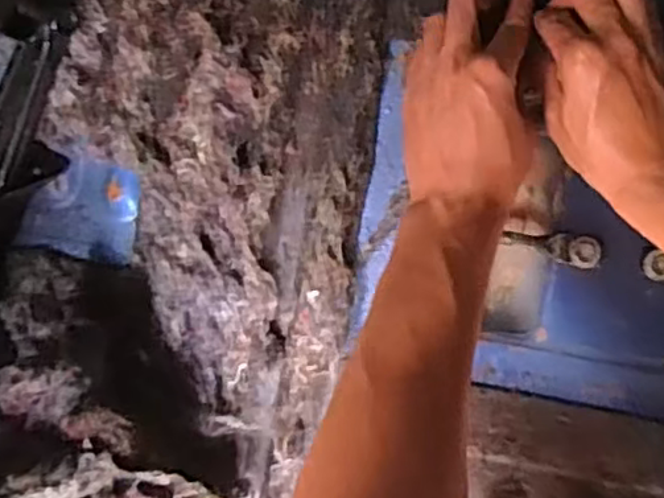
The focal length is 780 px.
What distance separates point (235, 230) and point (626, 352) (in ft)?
0.943

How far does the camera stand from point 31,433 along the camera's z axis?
20.76 inches

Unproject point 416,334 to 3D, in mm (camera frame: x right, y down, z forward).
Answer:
(42, 40, 378)

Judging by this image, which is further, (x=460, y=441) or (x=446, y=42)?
(x=446, y=42)

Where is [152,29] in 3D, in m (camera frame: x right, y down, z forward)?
(-0.126, -0.158, 0.569)

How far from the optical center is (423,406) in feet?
1.163

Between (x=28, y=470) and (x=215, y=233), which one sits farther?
(x=215, y=233)

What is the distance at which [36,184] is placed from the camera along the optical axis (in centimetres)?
60.9

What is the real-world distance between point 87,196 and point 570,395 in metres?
0.380

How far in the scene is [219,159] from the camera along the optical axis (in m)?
0.568

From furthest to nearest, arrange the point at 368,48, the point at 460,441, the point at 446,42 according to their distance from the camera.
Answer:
the point at 368,48 → the point at 446,42 → the point at 460,441

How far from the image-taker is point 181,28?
56.6 centimetres

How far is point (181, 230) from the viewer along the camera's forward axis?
0.582m

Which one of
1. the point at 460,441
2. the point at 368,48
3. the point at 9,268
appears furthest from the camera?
the point at 9,268

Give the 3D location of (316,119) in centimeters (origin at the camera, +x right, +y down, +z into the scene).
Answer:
(-1.0, -9.3, 56.0)

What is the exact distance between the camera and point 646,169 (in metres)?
0.430

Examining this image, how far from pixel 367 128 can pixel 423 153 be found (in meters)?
0.101

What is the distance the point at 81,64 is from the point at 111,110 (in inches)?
1.58

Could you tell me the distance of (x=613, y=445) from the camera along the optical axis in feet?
1.812

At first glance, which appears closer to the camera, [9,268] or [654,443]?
[654,443]

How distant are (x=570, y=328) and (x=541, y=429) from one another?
76mm

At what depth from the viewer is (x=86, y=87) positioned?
1.932 feet

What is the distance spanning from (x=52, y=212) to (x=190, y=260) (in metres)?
0.114
